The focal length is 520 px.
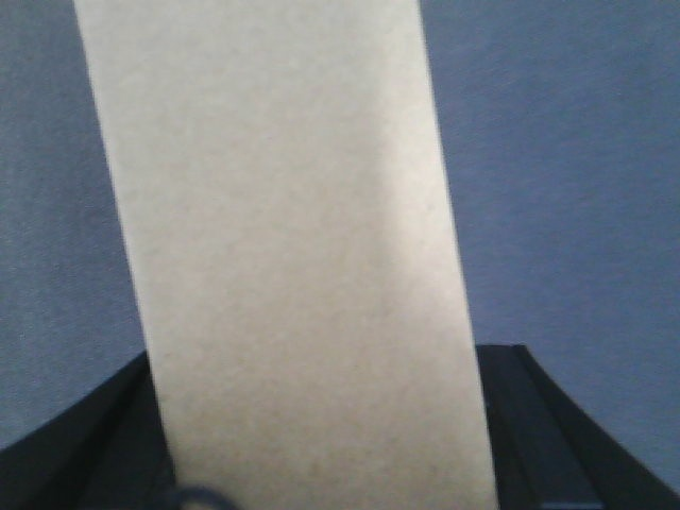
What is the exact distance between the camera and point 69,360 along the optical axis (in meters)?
0.251

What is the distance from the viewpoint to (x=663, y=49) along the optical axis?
0.824 ft

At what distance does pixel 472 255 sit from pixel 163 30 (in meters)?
0.202

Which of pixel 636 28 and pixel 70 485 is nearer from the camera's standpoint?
pixel 70 485

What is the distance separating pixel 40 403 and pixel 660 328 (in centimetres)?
29.7

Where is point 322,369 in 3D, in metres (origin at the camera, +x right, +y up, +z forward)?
(-0.001, -0.021, 0.079)

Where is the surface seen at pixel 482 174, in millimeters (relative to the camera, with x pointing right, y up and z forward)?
(72, 27, 251)

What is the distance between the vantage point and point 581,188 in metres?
0.252

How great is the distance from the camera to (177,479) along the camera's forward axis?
0.256ft

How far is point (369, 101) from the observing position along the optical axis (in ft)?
0.251

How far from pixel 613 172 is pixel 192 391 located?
23.8 centimetres

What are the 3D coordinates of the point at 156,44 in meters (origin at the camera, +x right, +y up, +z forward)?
(-0.025, 0.027, 0.077)

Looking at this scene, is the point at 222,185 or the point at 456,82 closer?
the point at 222,185

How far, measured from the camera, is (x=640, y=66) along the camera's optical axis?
0.824ft

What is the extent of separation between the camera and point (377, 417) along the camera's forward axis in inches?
3.12

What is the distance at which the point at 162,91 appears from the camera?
0.077 metres

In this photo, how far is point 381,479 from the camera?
0.079 m

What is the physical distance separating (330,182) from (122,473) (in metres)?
0.050

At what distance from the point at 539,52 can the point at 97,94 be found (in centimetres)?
22.6

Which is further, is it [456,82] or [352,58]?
[456,82]
